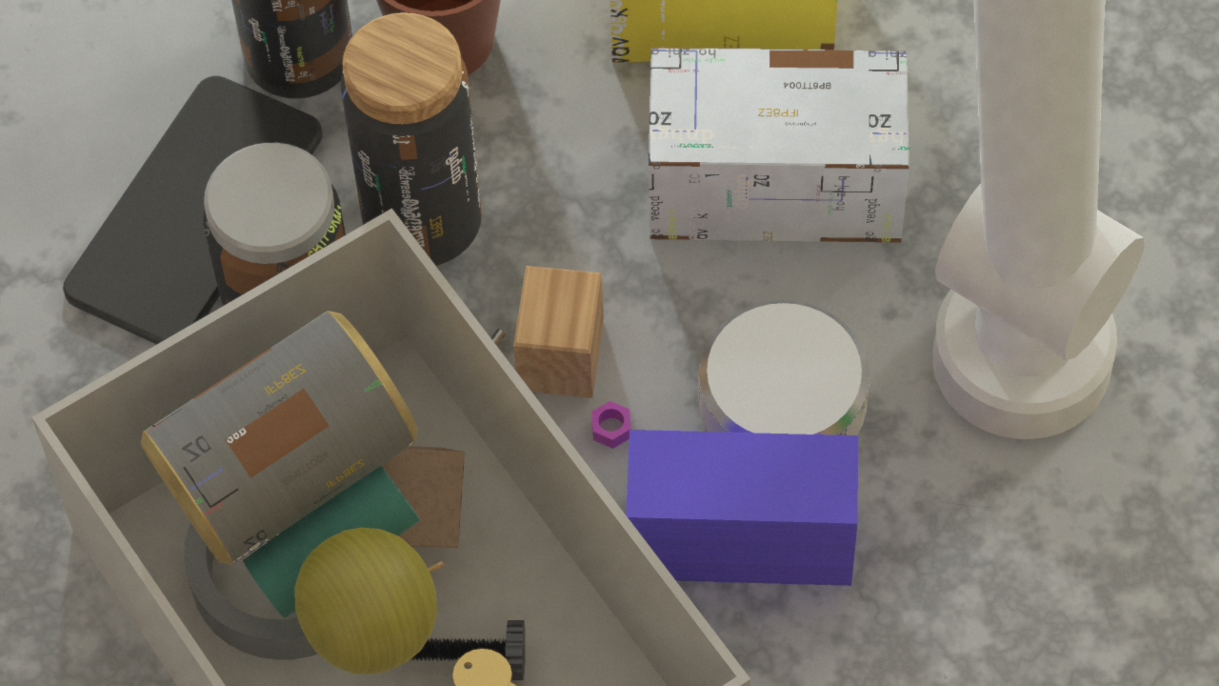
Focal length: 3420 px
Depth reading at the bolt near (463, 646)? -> 5.4 feet
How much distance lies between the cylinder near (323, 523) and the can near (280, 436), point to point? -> 0.2 feet
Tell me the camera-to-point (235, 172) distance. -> 5.5 feet
